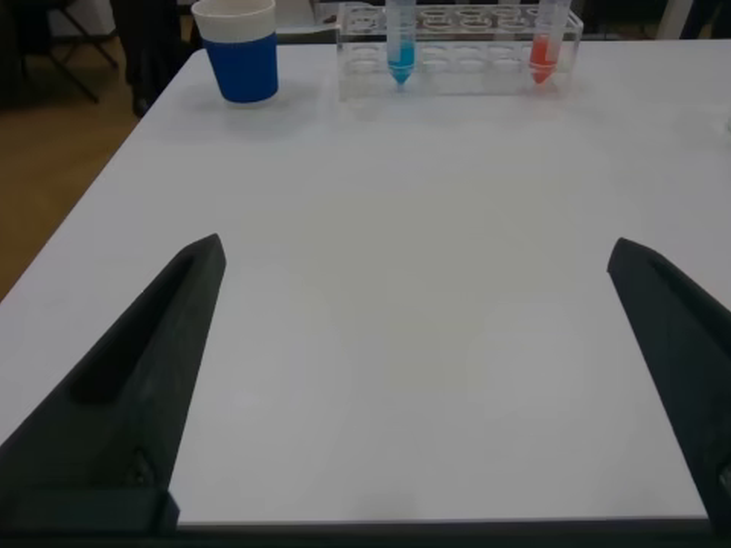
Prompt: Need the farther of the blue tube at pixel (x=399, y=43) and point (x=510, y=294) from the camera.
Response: The blue tube at pixel (x=399, y=43), I'd say.

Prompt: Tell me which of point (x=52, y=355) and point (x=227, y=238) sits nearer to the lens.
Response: It's point (x=52, y=355).

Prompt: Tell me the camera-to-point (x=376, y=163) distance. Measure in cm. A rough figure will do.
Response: That's 42 centimetres.

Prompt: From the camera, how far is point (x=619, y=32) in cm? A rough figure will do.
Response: The camera is 270 centimetres from point (x=619, y=32).

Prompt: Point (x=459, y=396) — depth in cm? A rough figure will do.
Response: 26 centimetres from the camera.

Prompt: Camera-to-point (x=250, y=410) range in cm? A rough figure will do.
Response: That's 25 centimetres.

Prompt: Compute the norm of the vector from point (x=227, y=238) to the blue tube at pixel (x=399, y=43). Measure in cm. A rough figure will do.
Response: About 27 centimetres.

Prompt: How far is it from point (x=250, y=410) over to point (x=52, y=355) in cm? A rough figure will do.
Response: Roughly 12 centimetres.

